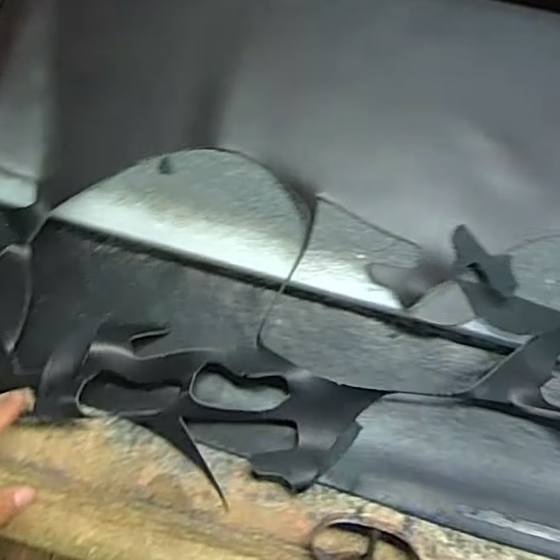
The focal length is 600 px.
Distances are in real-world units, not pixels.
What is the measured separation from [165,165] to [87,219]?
0.08m

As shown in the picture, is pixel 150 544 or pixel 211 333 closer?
pixel 150 544

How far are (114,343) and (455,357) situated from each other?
27.5cm

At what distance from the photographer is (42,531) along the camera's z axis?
0.44m

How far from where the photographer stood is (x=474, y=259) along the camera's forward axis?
45.9 cm

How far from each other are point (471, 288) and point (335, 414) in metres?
0.14

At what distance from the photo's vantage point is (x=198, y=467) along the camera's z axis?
47.0cm

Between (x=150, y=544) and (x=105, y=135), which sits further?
(x=105, y=135)

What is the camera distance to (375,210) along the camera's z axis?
47.8 cm

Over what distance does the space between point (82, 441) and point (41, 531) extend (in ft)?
0.23

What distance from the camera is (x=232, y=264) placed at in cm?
48.7

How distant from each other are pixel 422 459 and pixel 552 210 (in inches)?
8.90

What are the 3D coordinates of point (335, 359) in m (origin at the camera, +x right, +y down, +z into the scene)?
(0.046, 0.065, 0.494)

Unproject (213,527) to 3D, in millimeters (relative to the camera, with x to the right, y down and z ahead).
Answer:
(-49, 185, 460)

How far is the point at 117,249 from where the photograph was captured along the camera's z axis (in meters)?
0.53

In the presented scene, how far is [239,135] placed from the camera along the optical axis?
50.1 centimetres

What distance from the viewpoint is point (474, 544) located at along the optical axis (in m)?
0.46

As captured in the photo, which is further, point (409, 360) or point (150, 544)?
point (409, 360)

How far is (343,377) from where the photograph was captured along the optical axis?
490mm

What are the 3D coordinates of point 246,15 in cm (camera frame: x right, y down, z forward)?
(-2.7, -22.2, 49.9)

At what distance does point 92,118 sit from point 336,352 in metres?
0.28
